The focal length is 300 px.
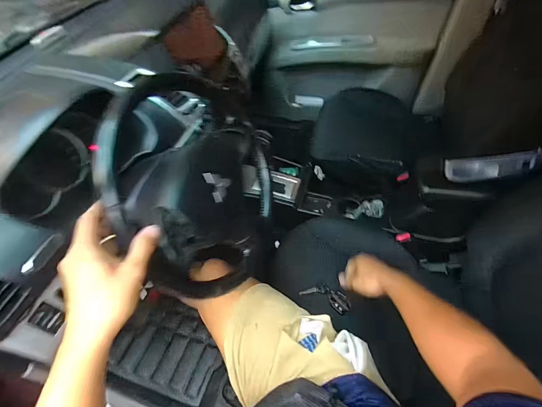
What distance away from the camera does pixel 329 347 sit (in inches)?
20.83

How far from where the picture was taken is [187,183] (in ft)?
1.68

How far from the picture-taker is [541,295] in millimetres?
600

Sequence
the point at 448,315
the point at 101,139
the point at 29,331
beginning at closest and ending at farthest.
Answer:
the point at 101,139, the point at 448,315, the point at 29,331

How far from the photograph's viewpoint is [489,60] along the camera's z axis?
3.679ft

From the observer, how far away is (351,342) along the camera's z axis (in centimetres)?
55.1

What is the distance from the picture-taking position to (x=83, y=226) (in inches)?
13.51

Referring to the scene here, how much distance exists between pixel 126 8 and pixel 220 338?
0.93 metres

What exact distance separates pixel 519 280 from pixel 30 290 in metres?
0.91

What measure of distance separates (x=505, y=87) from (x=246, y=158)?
105.1 centimetres

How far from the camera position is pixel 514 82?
3.477 ft

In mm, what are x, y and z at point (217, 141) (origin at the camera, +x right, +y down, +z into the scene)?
(-103, -119, 583)

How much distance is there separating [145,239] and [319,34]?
1248mm

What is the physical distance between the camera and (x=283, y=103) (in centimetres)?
149.7

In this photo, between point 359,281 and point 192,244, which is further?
point 359,281

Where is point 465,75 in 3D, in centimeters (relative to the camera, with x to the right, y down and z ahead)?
(76.4, -50.4, 119.6)

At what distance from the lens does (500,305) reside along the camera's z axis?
688 millimetres

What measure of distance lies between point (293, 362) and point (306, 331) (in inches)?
2.30

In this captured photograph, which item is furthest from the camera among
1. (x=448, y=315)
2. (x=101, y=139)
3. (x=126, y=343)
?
(x=126, y=343)

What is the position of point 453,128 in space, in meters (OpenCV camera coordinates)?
(0.760, -0.314, 1.272)

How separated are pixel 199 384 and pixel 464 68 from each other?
1.46 metres

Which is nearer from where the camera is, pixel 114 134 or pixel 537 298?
pixel 114 134

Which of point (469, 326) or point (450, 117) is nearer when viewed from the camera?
point (469, 326)
